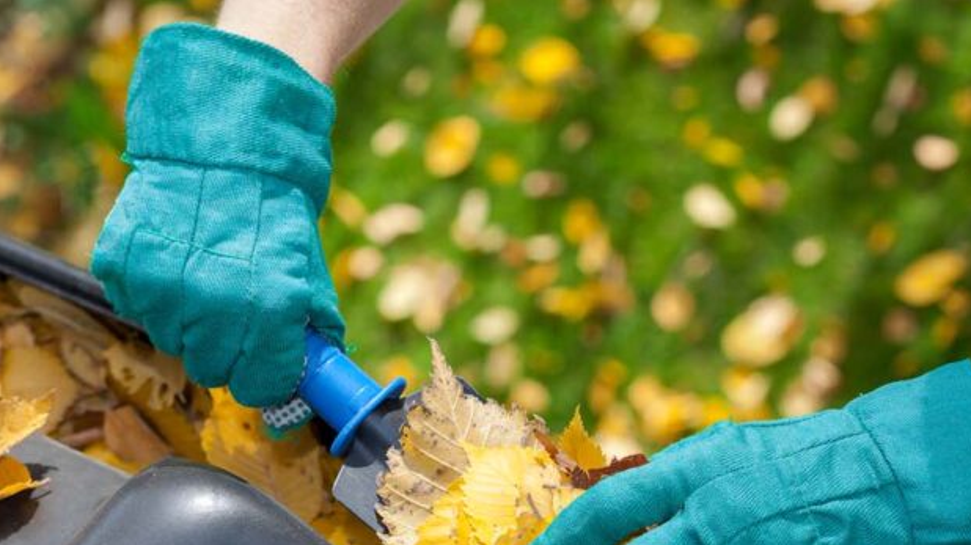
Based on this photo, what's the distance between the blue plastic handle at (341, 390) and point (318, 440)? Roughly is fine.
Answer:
About 0.04 meters
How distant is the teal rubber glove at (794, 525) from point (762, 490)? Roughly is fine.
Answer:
About 0.02 meters
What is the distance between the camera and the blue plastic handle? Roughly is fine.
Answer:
About 1.12 meters
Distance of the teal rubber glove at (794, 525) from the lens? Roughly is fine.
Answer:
About 1.04 meters
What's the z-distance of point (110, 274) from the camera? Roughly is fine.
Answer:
About 1.13 meters
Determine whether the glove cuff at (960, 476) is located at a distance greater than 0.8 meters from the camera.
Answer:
Yes
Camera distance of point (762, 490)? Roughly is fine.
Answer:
About 1.04 meters
